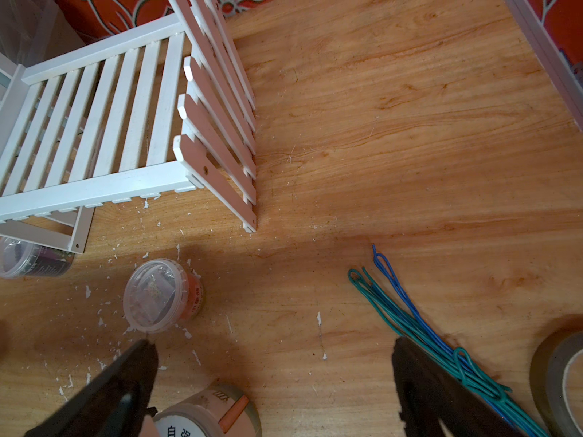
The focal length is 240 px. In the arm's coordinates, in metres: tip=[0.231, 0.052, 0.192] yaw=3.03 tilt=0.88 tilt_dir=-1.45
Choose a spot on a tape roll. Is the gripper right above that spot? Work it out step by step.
Tape roll: at (560, 349)
Spot straight below the gripper: (318, 332)
Error right in the picture ~ 0.191 m
Error up in the picture ~ -0.008 m
Picture right, in the arm's axes = (cos(yaw), sin(yaw)) = (cos(3.03), sin(3.03)) = (-0.994, 0.111)
Picture up, in the arm's axes = (-sin(yaw), cos(yaw)) = (-0.111, -0.994)
Move = error right * picture right + error up * picture up = 0.191 * (-0.994, 0.111) + (-0.008) * (-0.111, -0.994) = (-0.189, 0.029) m
Goal = tip + move = (0.231, 0.052) + (-0.189, 0.029) = (0.042, 0.081) m
Distance to move = sqrt((-0.189)**2 + 0.029**2) = 0.191 m
Lined up (within 0.02 m)? 0.191 >= 0.02, so no
